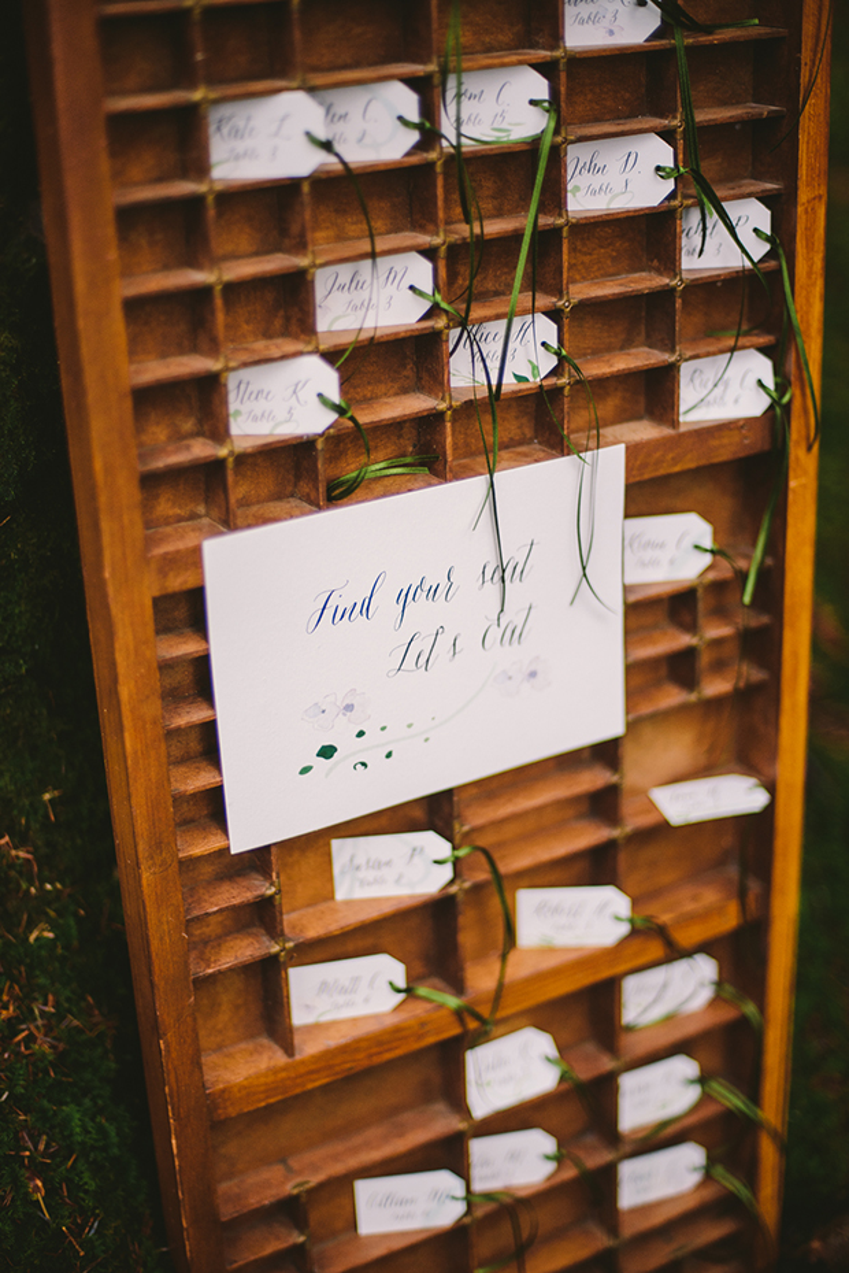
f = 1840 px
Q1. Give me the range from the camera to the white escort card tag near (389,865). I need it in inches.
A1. Around 39.2 inches

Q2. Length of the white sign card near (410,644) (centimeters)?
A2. Around 22.6 centimeters

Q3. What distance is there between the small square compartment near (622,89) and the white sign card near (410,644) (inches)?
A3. Around 12.0 inches

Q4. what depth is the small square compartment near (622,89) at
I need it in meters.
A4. Around 0.946 meters

